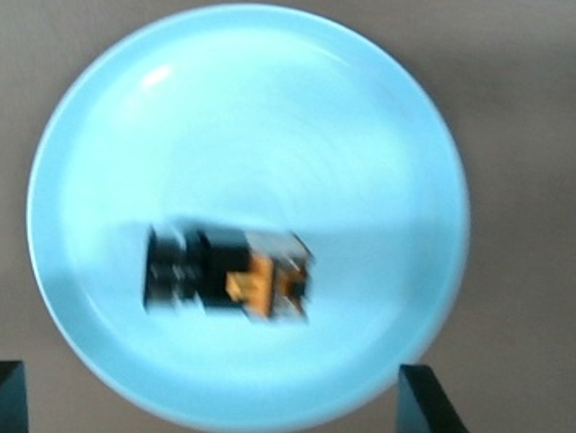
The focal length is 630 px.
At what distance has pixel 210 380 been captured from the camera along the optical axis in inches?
11.68

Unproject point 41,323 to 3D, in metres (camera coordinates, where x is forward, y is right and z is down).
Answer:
(0.293, -0.115, 0.049)

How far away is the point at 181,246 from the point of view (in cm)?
25.6

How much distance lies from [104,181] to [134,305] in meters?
0.058

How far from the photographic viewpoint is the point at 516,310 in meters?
0.309

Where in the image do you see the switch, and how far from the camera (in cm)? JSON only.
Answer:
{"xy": [228, 269], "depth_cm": 25.0}

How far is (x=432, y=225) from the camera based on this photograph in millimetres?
283

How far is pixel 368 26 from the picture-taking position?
0.271 m

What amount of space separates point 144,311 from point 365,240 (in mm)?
105

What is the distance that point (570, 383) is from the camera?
1.049ft

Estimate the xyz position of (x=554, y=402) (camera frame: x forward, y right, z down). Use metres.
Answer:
(0.322, 0.128, 0.090)

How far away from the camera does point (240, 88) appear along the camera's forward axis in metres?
0.266

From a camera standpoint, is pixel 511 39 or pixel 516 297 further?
pixel 516 297

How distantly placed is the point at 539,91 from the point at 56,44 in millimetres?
214

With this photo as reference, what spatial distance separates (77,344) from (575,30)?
0.258 metres

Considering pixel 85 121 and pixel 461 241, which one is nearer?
pixel 85 121

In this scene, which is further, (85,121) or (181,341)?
(181,341)

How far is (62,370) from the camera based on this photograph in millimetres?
299
